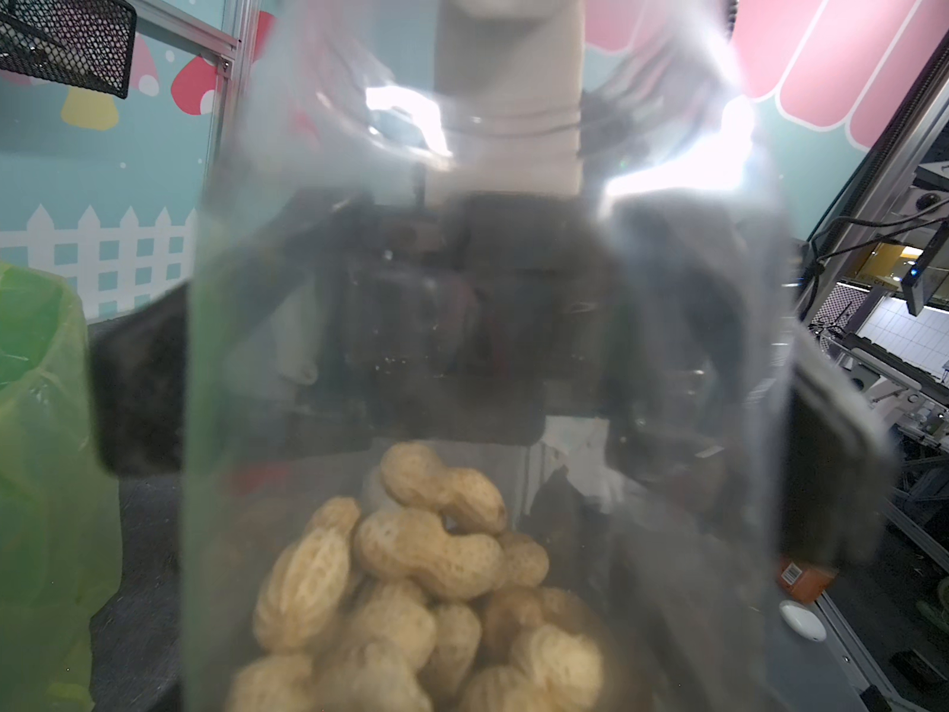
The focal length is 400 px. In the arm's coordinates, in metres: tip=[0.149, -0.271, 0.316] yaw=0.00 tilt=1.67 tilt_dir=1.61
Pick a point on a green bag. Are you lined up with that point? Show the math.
Green bag: pixel (4, 525)
Where the gripper would land if it went straight down: (463, 570)
Offset right in the picture: about -0.150 m
Offset up in the picture: about 0.044 m
Picture right, in the arm's axes = (cos(yaw), sin(yaw)) = (cos(0.00), sin(0.00)) = (1.000, 0.000)
Picture up, in the arm's axes = (-sin(yaw), cos(yaw)) = (0.000, 1.000)
Move = offset right * picture right + offset up * picture up = -0.150 * (1.000, 0.000) + 0.044 * (0.000, 1.000) = (-0.150, 0.044) m
Goal = tip + move = (0.149, -0.271) + (-0.150, 0.044) = (-0.001, -0.227) m
Distance to move = sqrt((-0.150)^2 + 0.044^2) = 0.156 m
Lined up (within 0.02 m)? 0.156 >= 0.02, so no
